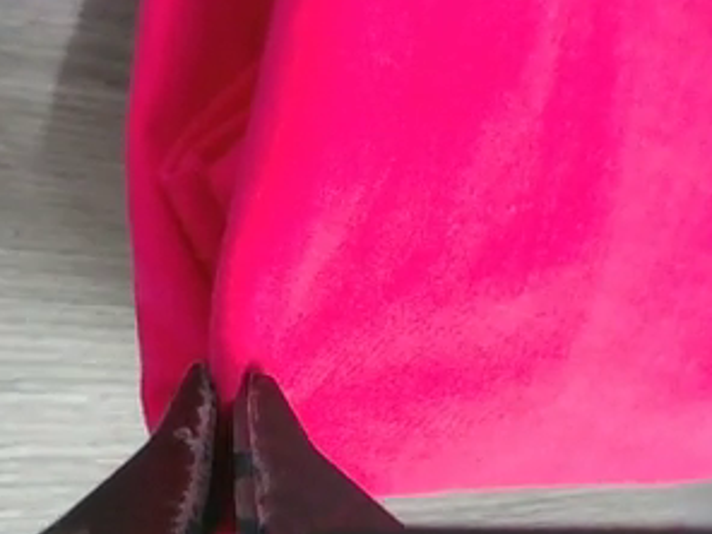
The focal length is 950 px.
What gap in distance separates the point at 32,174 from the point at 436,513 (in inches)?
6.25

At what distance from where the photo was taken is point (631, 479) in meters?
0.246

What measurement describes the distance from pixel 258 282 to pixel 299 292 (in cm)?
1.1

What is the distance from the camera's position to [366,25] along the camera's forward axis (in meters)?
0.173

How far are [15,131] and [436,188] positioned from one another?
3.21 inches

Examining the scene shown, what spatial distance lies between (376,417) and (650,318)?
8.5cm

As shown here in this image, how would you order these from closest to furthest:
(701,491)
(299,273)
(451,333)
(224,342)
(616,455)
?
(224,342) < (299,273) < (451,333) < (616,455) < (701,491)

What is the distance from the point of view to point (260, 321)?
0.530 ft

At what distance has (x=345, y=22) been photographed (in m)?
0.170

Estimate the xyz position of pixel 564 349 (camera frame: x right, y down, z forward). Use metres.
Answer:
(0.046, 0.019, 0.217)

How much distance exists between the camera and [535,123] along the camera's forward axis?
20.3 centimetres

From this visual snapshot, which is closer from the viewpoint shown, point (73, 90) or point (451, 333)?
point (73, 90)

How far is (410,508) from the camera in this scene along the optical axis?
268 millimetres

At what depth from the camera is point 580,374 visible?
0.222m

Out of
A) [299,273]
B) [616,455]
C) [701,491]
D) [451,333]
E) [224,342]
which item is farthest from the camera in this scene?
[701,491]

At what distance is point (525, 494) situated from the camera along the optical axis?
0.300 meters

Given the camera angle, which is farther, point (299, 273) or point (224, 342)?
point (299, 273)

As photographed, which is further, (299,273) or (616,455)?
(616,455)

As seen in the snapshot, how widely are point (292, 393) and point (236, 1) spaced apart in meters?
0.072

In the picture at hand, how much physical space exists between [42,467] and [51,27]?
0.307 feet

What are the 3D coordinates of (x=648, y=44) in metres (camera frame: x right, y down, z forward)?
(0.066, -0.050, 0.222)

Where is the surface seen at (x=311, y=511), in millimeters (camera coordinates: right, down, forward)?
(-4, 23, 89)

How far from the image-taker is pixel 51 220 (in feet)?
0.589
